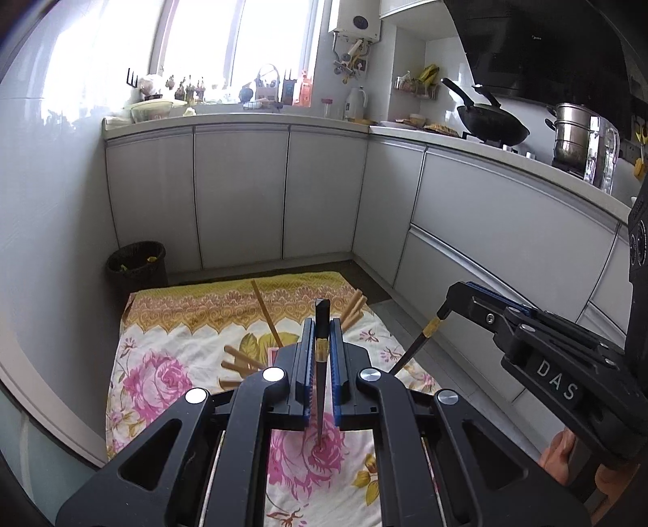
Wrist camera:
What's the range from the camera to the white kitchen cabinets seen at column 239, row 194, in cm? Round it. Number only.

100

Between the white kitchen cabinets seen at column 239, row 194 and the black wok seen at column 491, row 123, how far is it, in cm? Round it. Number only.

107

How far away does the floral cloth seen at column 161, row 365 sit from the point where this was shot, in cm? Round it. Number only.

38

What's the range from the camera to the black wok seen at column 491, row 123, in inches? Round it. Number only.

26

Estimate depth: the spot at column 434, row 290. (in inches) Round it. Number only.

35

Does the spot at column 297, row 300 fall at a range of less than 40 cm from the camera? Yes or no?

no

